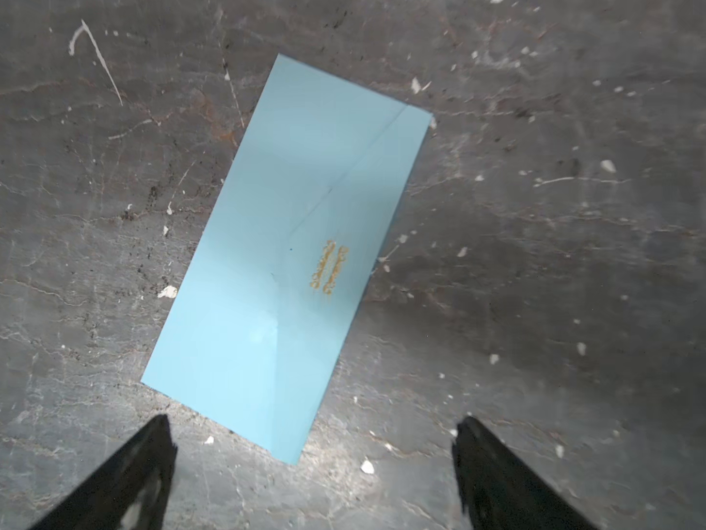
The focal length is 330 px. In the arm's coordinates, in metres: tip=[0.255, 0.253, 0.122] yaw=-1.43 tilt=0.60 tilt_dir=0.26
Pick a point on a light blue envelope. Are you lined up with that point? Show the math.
Light blue envelope: at (269, 295)
Where the gripper would land, going straight down: (327, 355)
Error right in the image ≈ -0.037 m
Error up in the image ≈ 0.034 m
Image right, in the arm's axes = (cos(yaw), sin(yaw)) = (cos(-1.43), sin(-1.43)) = (0.140, -0.990)
Image up, in the arm's axes = (-sin(yaw), cos(yaw)) = (0.990, 0.140)
Move = error right × image right + error up × image up = -0.037 × (0.140, -0.990) + 0.034 × (0.990, 0.140) = (0.028, 0.041) m
New position = tip + move = (0.255, 0.253) + (0.028, 0.041) = (0.283, 0.294) m
Distance to move = √(0.028² + 0.041²) = 0.050 m
Lined up (within 0.02 m)? 0.050 ≥ 0.02, so no
